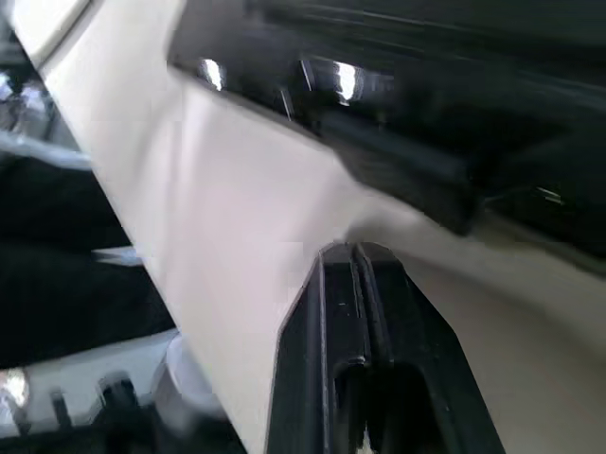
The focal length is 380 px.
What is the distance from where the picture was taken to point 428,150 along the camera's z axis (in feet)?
0.228

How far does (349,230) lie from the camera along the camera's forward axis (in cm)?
10.0

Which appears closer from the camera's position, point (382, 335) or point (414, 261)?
point (382, 335)

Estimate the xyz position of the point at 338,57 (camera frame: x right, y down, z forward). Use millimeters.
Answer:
(9, -37, 82)

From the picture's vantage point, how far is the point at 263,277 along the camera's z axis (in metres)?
0.115

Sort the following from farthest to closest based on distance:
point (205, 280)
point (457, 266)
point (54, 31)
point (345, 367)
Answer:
1. point (54, 31)
2. point (205, 280)
3. point (457, 266)
4. point (345, 367)

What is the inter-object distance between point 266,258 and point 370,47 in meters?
0.065

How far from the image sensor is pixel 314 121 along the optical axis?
0.285ft

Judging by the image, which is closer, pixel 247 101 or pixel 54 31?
pixel 247 101

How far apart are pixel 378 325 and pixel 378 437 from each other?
0.060ft

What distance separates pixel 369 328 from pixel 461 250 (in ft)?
0.104

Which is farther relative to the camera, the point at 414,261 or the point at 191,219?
the point at 191,219

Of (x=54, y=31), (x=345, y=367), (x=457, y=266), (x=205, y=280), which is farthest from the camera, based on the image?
(x=54, y=31)

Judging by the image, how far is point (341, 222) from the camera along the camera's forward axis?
0.336 feet

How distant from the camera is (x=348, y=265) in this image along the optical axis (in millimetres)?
74

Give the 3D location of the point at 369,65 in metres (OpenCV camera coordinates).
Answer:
(0.015, -0.034, 0.078)

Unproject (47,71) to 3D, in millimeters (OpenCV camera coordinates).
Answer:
(-175, -108, 257)

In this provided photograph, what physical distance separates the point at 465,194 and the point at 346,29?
0.045 meters

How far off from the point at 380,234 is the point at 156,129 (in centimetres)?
11.8

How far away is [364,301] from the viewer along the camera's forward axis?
0.068 metres

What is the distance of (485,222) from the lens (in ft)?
0.248

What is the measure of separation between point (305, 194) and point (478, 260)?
0.051 meters

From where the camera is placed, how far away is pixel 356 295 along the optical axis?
0.068 m
